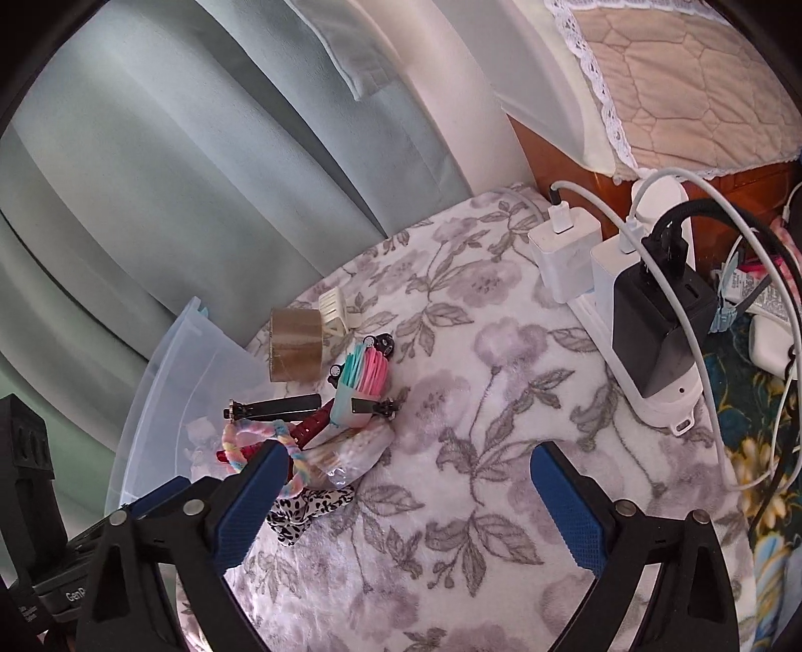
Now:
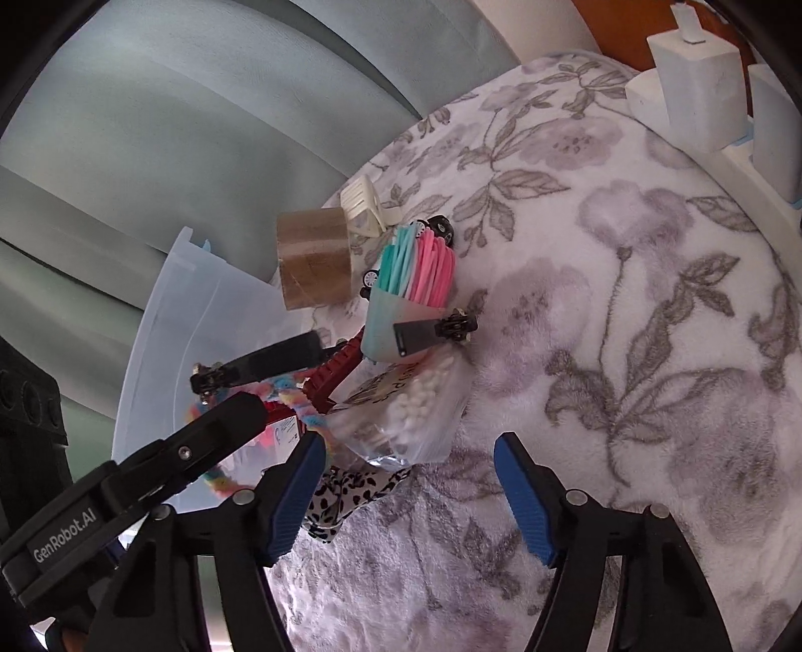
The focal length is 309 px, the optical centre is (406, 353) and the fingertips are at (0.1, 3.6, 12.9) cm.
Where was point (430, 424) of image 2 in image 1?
[362, 456]
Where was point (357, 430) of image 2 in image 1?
[323, 458]
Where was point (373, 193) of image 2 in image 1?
[342, 302]
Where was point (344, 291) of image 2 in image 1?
[314, 373]
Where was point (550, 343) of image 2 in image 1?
[442, 423]
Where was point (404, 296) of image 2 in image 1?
[356, 388]
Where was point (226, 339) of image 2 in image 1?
[216, 398]
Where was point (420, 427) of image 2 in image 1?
[356, 455]
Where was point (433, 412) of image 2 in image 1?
[365, 451]
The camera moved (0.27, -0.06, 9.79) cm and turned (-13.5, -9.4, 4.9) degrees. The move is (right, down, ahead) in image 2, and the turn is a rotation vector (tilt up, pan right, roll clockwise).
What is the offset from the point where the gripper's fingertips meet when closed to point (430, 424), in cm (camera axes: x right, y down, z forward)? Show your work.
In image 1: (362, 456)
Lens distortion: too large to triangulate
Estimated depth ≈ 11.6 cm
Right of the camera = (x - centre x) × depth / focal length = (430 - 406) × 11.6 / 309 = 0.9 cm
Down from the camera = (y - centre y) × depth / focal length = (424 - 353) × 11.6 / 309 = 2.7 cm
From the fingertips = (right, down, depth) - fingertips = (0.9, 2.7, 11.6) - (0.1, 3.6, 12.9) = (0.8, -0.9, -1.3) cm
Between the fingers? maybe
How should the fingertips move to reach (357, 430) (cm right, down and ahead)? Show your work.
In image 1: (323, 458)
Lens distortion: too large to triangulate
Estimated depth ≈ 11.5 cm
Right of the camera ≈ -1.9 cm
Down from the camera ≈ 3.0 cm
From the fingertips = (right, down, depth) - fingertips = (-1.9, 3.0, 11.5) - (0.1, 3.6, 12.9) = (-2.0, -0.6, -1.4) cm
Between the fingers? maybe
